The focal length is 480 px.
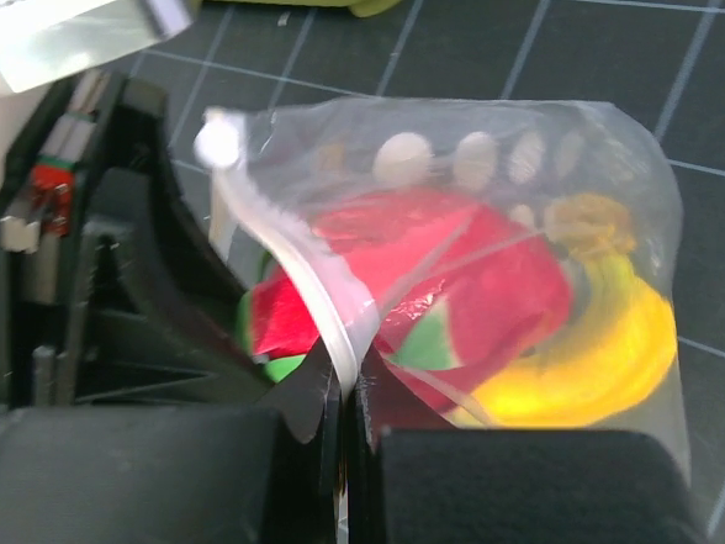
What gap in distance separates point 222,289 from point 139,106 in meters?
0.07

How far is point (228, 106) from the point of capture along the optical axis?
1.561 ft

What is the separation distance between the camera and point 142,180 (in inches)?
4.80

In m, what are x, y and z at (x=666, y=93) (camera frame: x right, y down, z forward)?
(0.204, -0.120, 0.327)

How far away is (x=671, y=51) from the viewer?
0.33 metres

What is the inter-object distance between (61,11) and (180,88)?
471 mm

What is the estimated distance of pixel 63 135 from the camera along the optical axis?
0.377ft

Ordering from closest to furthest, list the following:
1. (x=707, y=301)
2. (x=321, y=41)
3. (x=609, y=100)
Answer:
(x=707, y=301), (x=609, y=100), (x=321, y=41)

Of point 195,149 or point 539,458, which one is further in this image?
point 195,149

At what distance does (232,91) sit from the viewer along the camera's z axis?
477 mm

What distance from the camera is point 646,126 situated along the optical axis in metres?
0.33

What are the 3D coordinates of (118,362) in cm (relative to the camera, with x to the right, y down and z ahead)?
(-7.6, 2.8, 14.8)

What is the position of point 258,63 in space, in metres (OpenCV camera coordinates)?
(-0.102, -0.203, 0.471)

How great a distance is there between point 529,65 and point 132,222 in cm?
34.3

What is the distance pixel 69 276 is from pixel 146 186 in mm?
30

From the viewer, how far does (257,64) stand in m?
0.47

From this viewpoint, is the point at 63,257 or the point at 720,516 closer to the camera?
the point at 720,516

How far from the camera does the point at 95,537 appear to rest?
29 millimetres

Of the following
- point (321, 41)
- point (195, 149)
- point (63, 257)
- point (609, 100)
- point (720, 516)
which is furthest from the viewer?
point (195, 149)

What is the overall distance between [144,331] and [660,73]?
0.36 meters

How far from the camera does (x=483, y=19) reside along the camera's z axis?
0.39m

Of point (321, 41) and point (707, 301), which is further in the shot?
point (321, 41)

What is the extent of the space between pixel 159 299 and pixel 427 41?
1.162 ft
